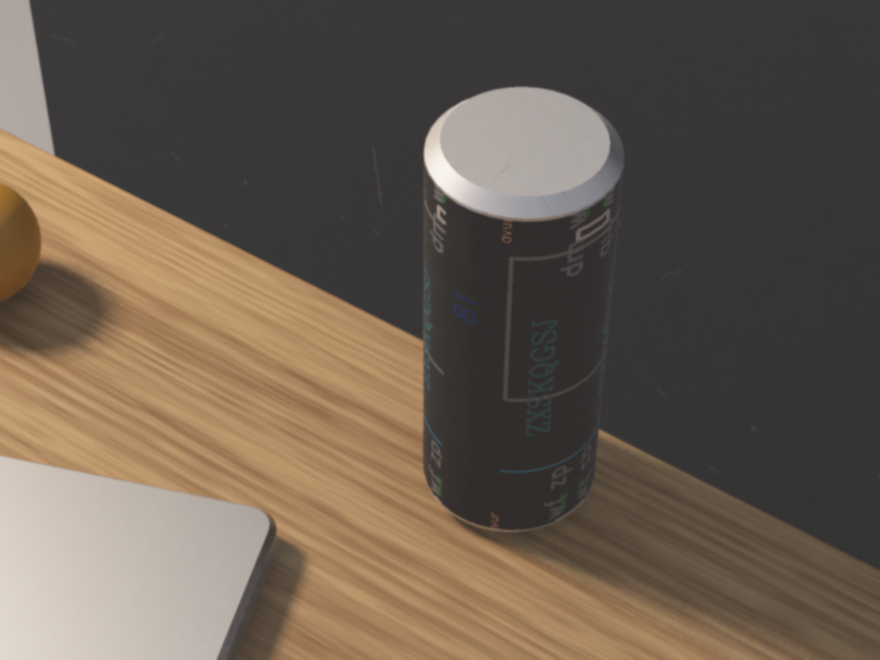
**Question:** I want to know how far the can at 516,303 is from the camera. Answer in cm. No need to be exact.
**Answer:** 54 centimetres

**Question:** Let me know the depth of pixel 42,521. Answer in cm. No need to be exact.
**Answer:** 60 centimetres

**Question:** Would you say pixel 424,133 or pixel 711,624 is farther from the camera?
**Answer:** pixel 424,133

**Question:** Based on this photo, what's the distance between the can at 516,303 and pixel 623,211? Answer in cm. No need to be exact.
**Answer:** 54 centimetres

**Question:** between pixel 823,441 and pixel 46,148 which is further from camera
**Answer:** pixel 46,148

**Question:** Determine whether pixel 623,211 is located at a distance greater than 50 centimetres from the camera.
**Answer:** yes

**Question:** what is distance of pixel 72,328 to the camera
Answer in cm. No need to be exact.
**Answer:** 67 centimetres

